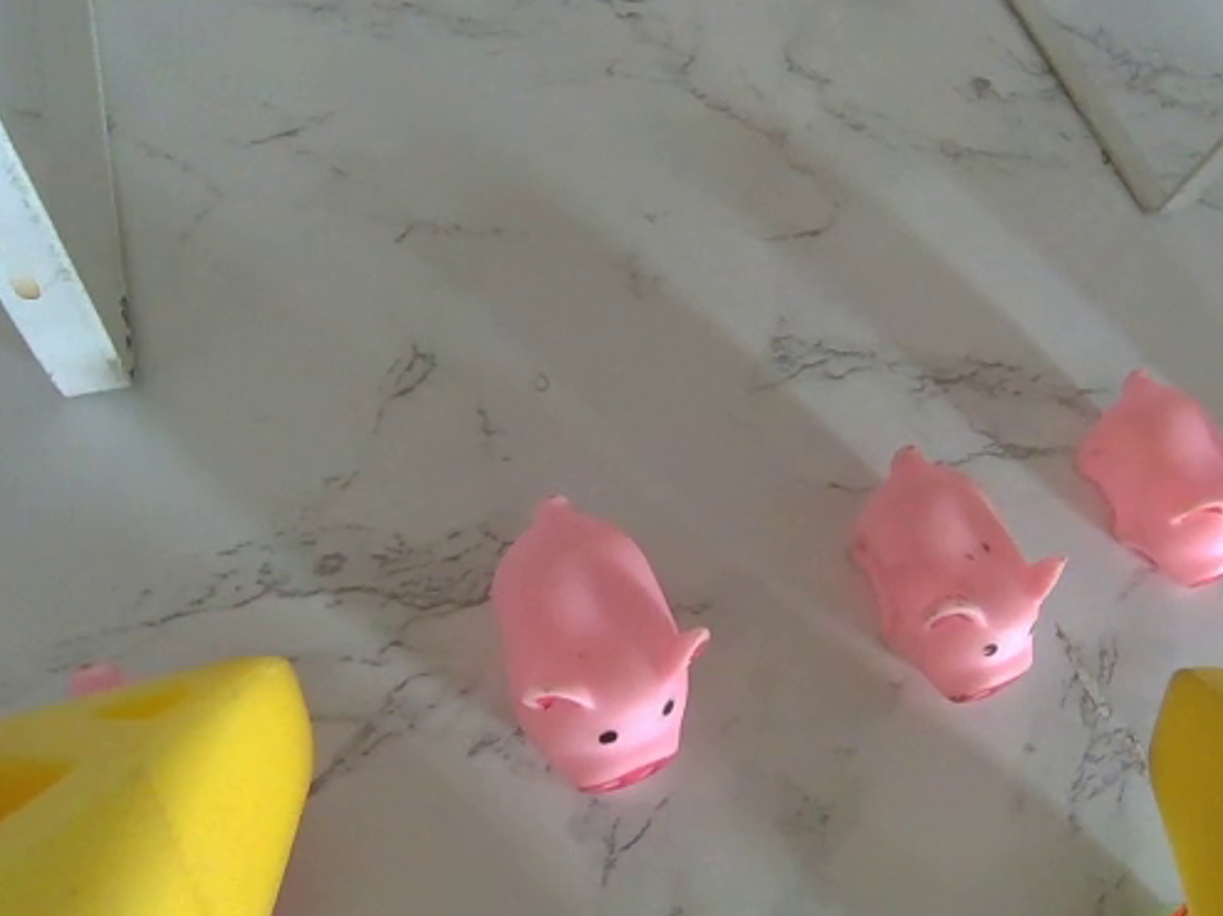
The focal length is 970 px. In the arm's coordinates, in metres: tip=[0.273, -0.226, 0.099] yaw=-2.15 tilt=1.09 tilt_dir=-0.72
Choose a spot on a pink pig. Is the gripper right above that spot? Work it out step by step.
Pink pig: pixel (602, 654)
Where the gripper would land: (593, 842)
Offset right in the image: about -0.005 m
Offset up in the image: about 0.026 m
Image right, in the arm's axes = (cos(yaw), sin(yaw)) = (cos(-2.15), sin(-2.15)) = (-0.547, -0.837)
Image up, in the arm's axes = (-sin(yaw), cos(yaw)) = (0.837, -0.547)
Move = offset right * image right + offset up * image up = -0.005 * (-0.547, -0.837) + 0.026 * (0.837, -0.547) = (0.024, -0.010) m
New position = tip + move = (0.273, -0.226) + (0.024, -0.010) = (0.297, -0.236) m
Length of the move = sqrt(0.024^2 + (-0.010)^2) = 0.026 m
Lined up (within 0.02 m)? 0.026 >= 0.02, so no
